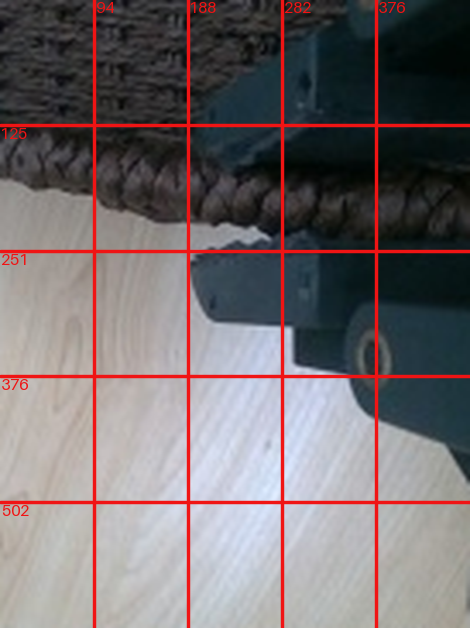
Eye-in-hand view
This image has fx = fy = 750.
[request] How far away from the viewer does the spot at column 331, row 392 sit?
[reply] Around 22.1 cm.
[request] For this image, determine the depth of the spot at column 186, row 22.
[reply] Estimated at 18.8 cm.
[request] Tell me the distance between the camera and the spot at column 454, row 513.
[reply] Around 21.1 cm.
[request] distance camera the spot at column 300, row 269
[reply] Close to 8.1 cm.
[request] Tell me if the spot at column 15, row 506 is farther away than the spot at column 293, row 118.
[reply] Yes.
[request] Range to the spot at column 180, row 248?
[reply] About 23.7 cm from the camera.
